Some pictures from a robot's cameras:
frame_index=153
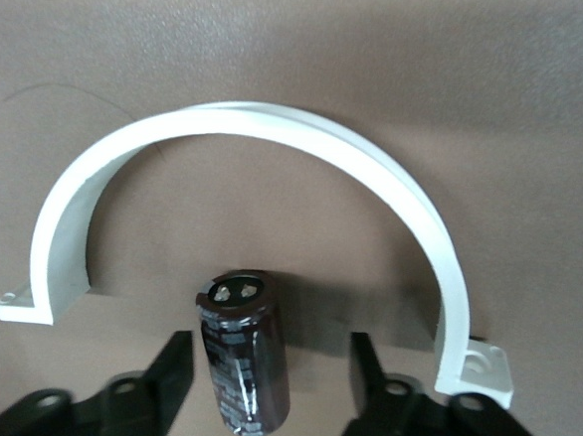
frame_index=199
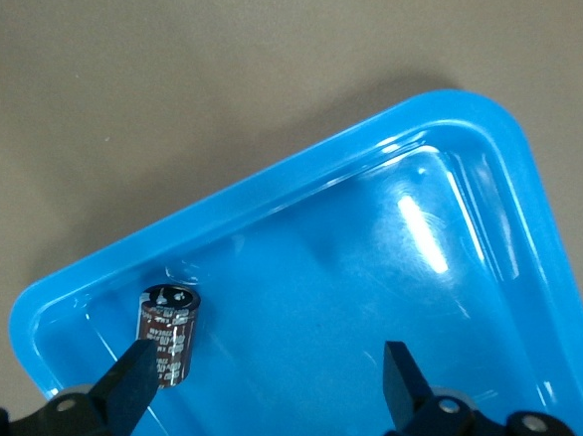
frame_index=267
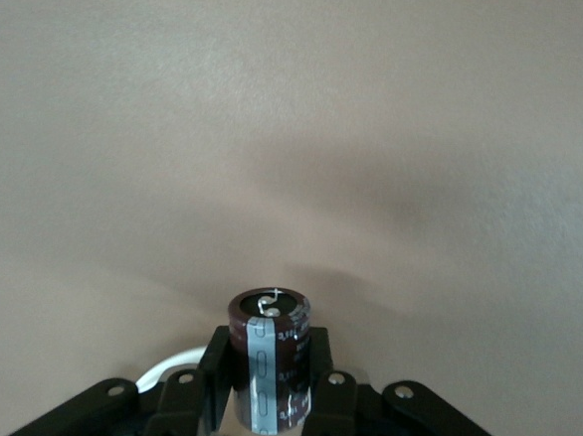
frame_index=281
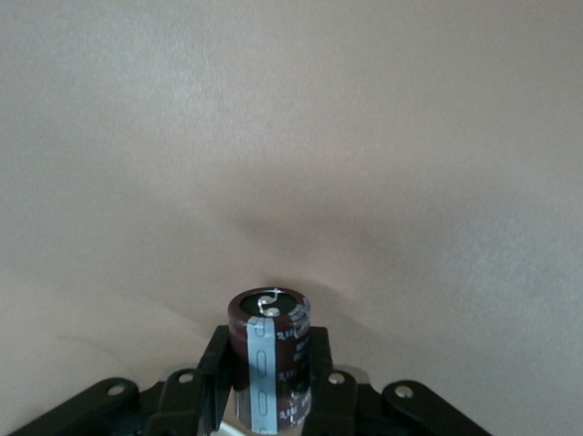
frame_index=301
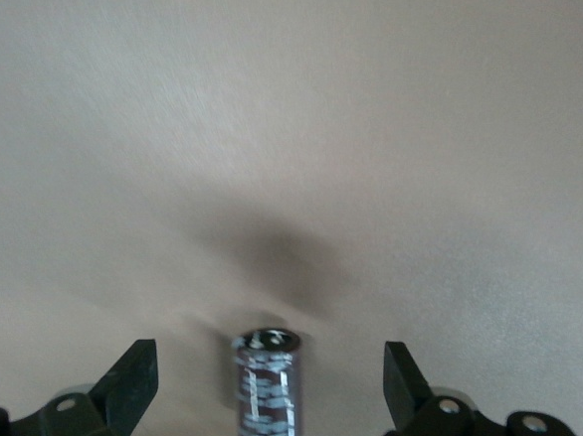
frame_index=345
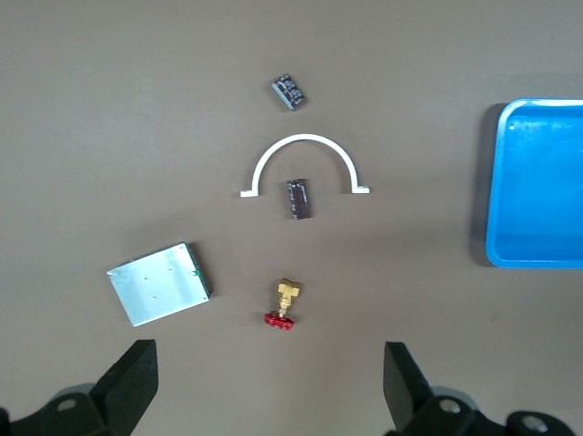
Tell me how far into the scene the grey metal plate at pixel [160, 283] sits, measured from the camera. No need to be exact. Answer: Approximately 60cm
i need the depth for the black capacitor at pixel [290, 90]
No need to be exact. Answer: Approximately 56cm
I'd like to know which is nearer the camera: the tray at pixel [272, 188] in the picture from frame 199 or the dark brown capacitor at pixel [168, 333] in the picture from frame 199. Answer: The tray
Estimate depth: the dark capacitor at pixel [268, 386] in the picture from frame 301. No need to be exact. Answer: Approximately 16cm
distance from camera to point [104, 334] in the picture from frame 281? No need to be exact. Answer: Approximately 19cm
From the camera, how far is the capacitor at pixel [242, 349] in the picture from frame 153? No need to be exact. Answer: Approximately 14cm
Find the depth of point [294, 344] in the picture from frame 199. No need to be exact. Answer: Approximately 22cm
